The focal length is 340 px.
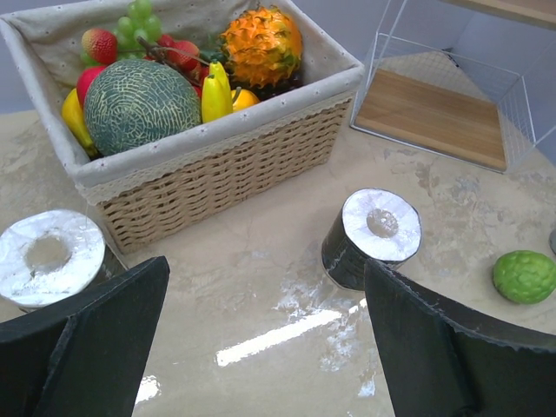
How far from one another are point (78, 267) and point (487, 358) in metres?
0.35

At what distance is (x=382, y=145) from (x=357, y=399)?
1.361 feet

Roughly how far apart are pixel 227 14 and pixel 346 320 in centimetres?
47.3

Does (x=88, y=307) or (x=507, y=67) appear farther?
(x=507, y=67)

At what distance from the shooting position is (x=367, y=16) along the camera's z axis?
66.7 centimetres

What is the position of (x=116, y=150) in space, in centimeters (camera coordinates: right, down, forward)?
(-16.2, -5.9, 32.7)

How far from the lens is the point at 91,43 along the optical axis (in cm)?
39.8

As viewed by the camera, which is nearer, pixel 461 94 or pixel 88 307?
pixel 88 307

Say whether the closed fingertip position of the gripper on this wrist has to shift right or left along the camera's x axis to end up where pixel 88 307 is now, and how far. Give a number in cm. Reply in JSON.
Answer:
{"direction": "left", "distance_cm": 4.4}

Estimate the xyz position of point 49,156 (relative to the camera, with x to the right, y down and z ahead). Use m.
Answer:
(-0.346, -0.080, 0.494)

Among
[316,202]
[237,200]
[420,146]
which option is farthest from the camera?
[420,146]

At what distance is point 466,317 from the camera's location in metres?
0.08

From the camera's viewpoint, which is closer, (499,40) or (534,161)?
(534,161)

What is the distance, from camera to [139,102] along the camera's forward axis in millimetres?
314

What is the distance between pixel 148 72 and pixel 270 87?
7.97 inches

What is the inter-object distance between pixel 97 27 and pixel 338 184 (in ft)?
1.29

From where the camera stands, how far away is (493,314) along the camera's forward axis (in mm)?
469

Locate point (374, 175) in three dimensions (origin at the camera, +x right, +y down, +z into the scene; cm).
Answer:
(15.4, -6.0, 57.1)

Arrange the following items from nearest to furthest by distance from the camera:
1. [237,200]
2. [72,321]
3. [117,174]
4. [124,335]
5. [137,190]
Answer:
1. [72,321]
2. [124,335]
3. [117,174]
4. [137,190]
5. [237,200]

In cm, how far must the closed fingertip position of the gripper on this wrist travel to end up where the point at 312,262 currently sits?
32.9

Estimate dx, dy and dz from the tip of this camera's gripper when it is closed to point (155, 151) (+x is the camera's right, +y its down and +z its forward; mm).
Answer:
(-110, -79, 163)

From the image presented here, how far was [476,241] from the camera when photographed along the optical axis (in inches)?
20.92

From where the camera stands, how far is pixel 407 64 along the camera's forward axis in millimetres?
759

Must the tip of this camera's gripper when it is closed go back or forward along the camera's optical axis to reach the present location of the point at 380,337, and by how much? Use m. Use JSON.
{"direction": "back", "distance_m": 0.024}

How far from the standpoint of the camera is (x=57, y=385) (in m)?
0.08

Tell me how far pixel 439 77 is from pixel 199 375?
2.472 feet

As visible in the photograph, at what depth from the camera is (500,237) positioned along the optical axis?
0.54 m
